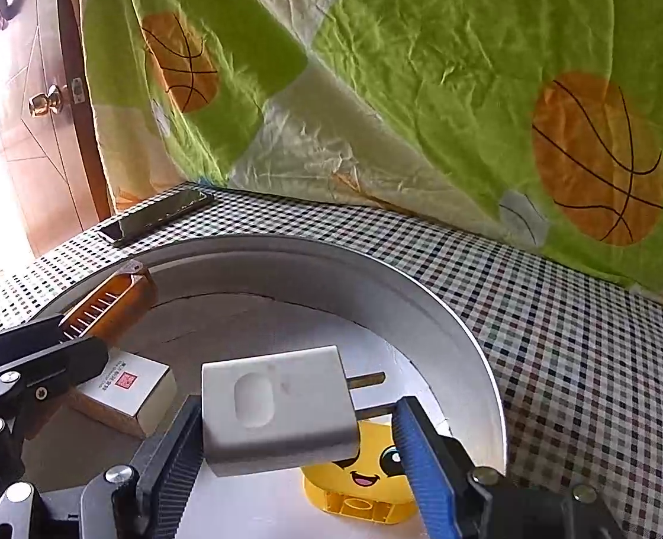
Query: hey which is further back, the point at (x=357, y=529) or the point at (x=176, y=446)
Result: point at (x=357, y=529)
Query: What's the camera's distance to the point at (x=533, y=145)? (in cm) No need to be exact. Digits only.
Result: 29
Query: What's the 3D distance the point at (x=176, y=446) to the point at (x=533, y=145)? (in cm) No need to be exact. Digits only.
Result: 35
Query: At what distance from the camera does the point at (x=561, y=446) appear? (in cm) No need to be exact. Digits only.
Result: 17
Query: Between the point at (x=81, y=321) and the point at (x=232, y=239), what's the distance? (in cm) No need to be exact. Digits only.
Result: 13
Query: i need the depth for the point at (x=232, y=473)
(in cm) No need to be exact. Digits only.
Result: 9
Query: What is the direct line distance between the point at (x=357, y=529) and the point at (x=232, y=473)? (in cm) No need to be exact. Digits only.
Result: 8
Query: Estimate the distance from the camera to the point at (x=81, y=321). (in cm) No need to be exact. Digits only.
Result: 13
